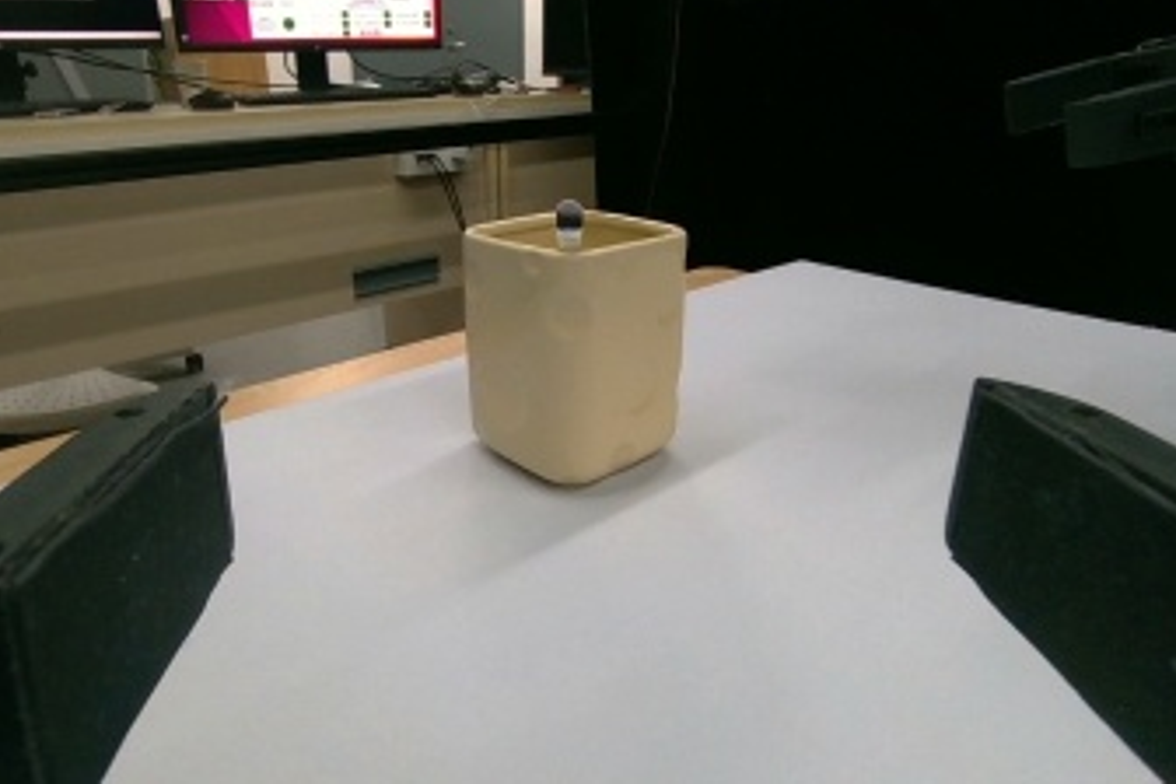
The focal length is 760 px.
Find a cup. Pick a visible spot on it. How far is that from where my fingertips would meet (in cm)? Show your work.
Where the fingertips would meet: pixel (569, 414), depth ≈ 11.4 cm
Cup: pixel (575, 348), depth ≈ 31.0 cm
Ahead = object depth − fingertip depth = 31.0 − 11.4 = 19.6 cm
Right of the fingertips ≈ 1.9 cm
Down from the fingertips ≈ -1.4 cm
Straight-line distance = √(ahead² + right² + down²) = √(19.6² + 1.9² + (-1.4)²) = 19.7 cm
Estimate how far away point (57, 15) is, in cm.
144.4
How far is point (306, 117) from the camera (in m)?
1.345
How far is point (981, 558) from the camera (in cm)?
8.9
